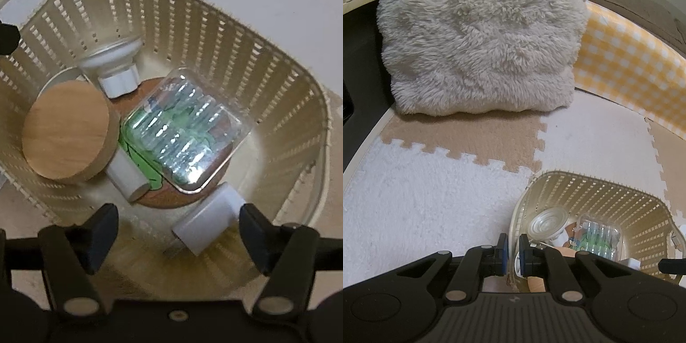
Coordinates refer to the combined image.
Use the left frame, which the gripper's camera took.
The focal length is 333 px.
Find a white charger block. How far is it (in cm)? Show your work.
Position in the image: (210, 221)
Endpoints: (183, 243), (238, 194)
Size in pixels = sqrt((238 - 183)**2 + (243 - 194)**2) = 74 px
Actual size ~ 4.6 cm
Depth = focal length * actual size / size in pixels = 333 * 4.6 / 74 = 20.7 cm
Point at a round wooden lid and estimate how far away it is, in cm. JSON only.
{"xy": [67, 132], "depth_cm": 19.7}
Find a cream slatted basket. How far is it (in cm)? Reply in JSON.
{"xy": [268, 70], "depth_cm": 18.4}
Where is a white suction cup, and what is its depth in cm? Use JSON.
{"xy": [114, 67], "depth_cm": 22.7}
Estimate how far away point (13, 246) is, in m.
0.08
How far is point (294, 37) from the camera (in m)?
0.27
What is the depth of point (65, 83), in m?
0.21
